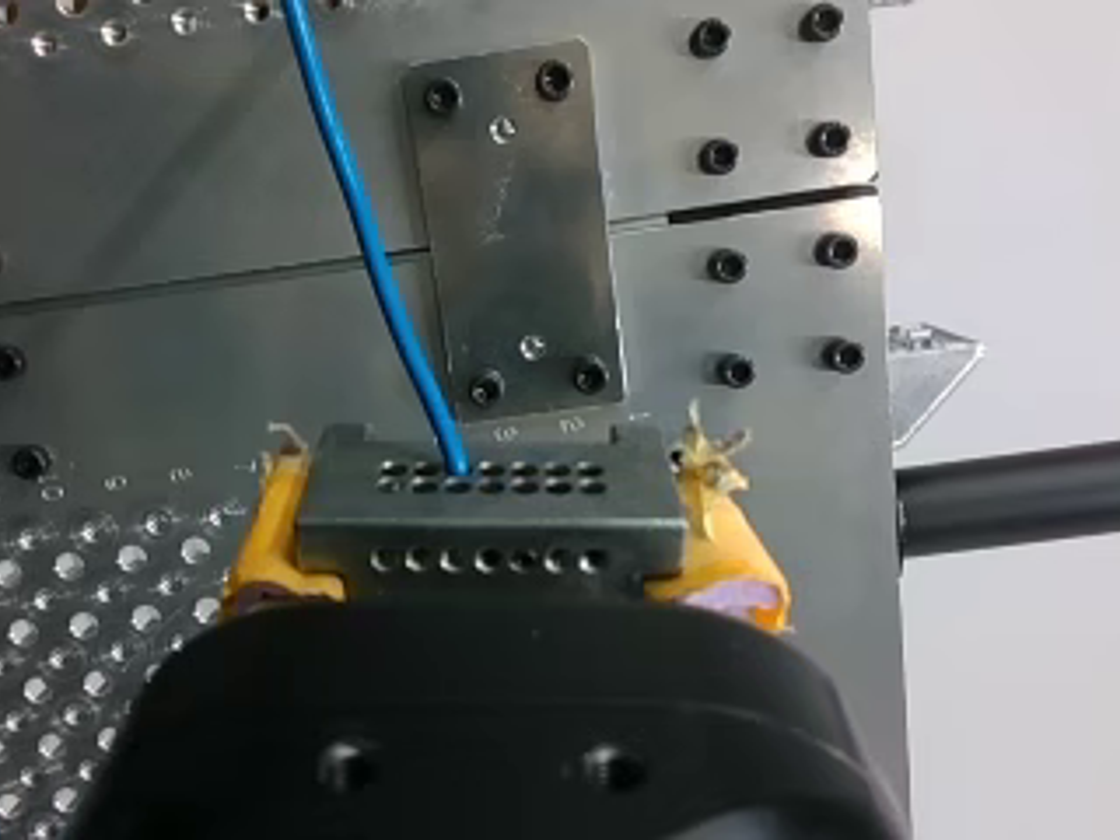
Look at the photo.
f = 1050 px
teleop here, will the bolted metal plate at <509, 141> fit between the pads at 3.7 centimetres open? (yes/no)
no
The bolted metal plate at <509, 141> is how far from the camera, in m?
0.290 metres
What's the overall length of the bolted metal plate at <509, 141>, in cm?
9.9 centimetres
